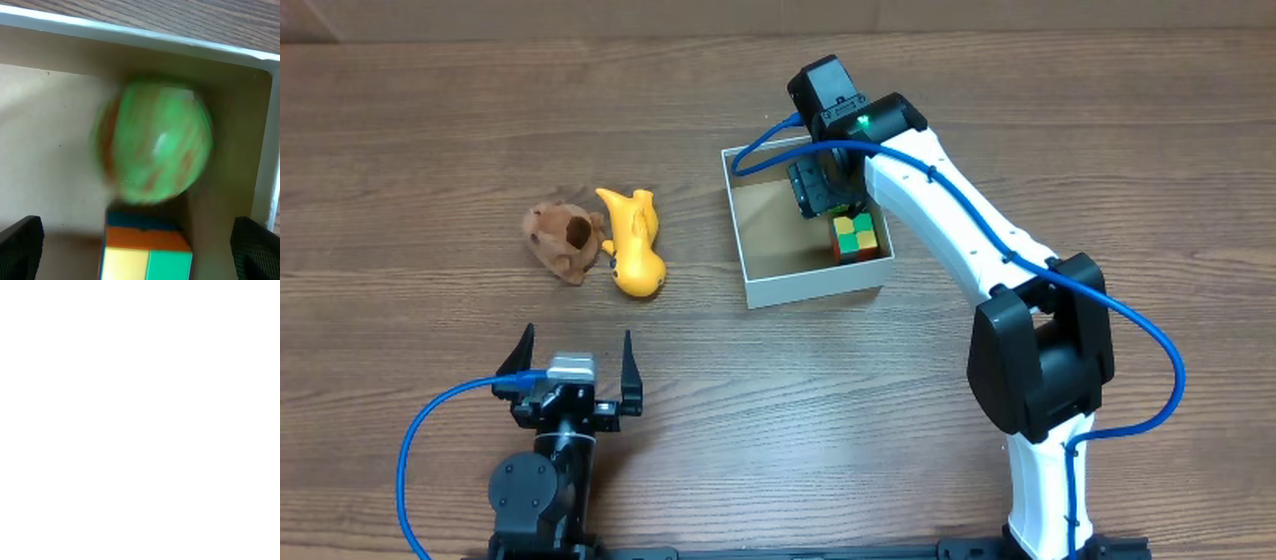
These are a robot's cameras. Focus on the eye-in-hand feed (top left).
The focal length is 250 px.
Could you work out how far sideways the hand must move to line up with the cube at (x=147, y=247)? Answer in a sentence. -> Relative to the jaws, the side-to-side position of the cube at (x=147, y=247) is 0.008 m to the right.
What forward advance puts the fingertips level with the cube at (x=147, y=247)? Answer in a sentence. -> The fingertips would draw even with the cube at (x=147, y=247) after a forward move of 0.029 m.
